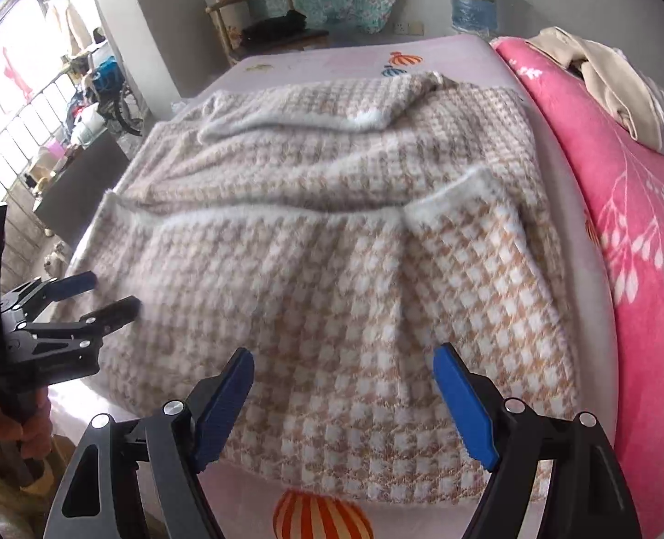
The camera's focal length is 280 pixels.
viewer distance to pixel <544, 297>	4.5 in
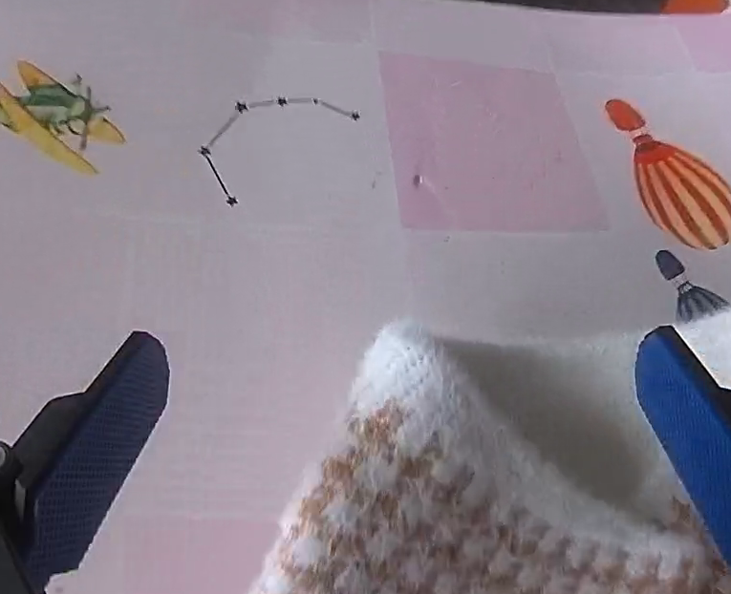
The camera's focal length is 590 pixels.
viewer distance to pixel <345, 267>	8.2 in
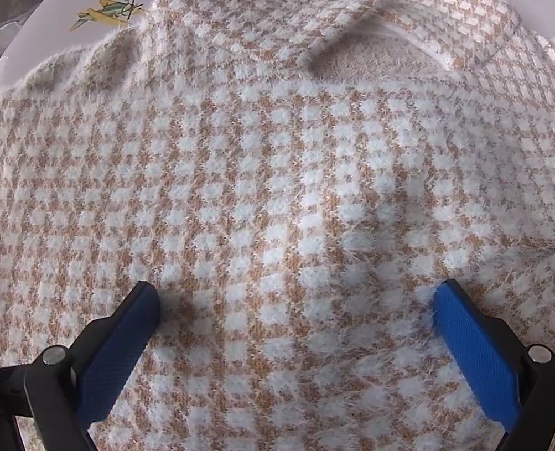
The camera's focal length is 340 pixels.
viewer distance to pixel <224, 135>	5.3 in
